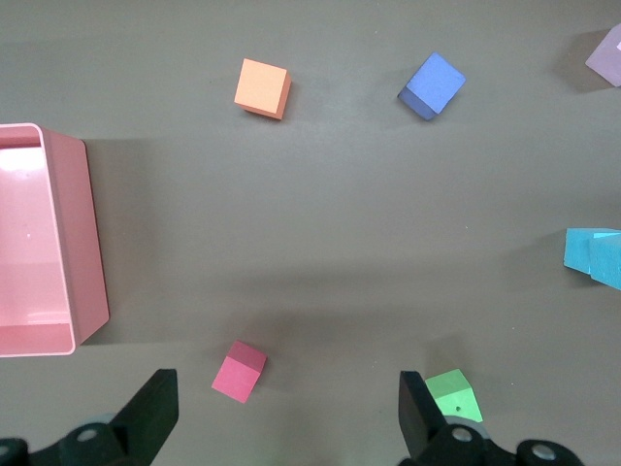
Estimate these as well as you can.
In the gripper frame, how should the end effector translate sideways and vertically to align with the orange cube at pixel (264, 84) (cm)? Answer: It's 5.6 cm left and 23.5 cm up.
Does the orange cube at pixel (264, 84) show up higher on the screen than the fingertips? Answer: Yes.
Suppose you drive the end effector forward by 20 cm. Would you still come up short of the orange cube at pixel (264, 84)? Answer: yes
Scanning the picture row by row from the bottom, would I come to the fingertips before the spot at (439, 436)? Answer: No.
